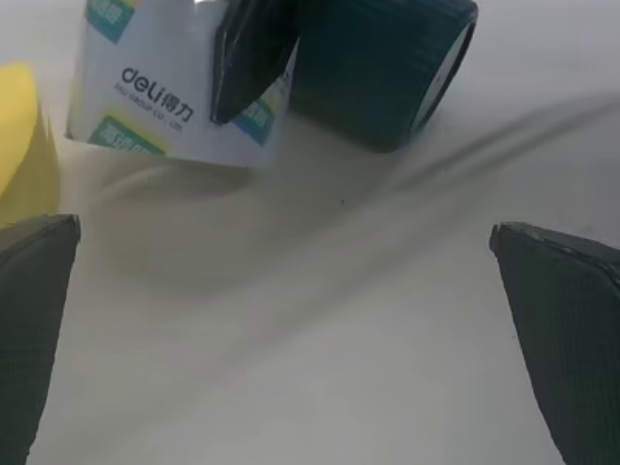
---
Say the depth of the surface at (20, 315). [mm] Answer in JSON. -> {"answer_mm": 73}
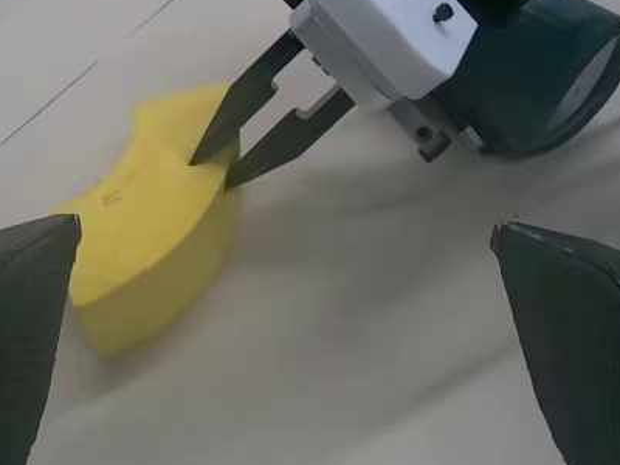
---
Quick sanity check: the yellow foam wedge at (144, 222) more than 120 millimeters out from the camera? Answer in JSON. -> {"answer": true}
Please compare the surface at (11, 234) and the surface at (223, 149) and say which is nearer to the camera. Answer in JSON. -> {"answer": "surface at (11, 234)"}
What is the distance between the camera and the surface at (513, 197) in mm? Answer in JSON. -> {"answer_mm": 305}
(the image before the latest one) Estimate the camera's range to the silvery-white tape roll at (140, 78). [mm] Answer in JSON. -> {"answer_mm": 229}
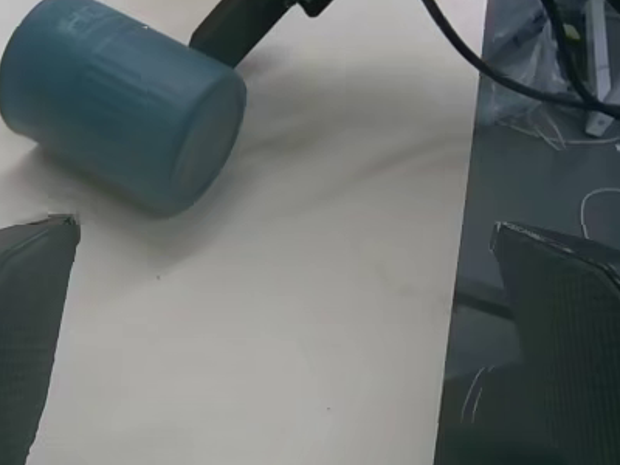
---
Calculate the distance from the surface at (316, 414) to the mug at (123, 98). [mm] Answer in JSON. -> {"answer_mm": 153}
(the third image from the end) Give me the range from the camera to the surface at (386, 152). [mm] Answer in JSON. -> {"answer_mm": 309}
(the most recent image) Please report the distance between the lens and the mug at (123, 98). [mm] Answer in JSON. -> {"answer_mm": 250}
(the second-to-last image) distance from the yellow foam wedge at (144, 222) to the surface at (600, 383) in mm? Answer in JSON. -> {"answer_mm": 198}
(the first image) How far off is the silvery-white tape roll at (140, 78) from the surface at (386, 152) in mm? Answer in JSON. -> {"answer_mm": 132}
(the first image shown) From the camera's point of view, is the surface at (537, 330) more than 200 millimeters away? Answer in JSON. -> {"answer": false}
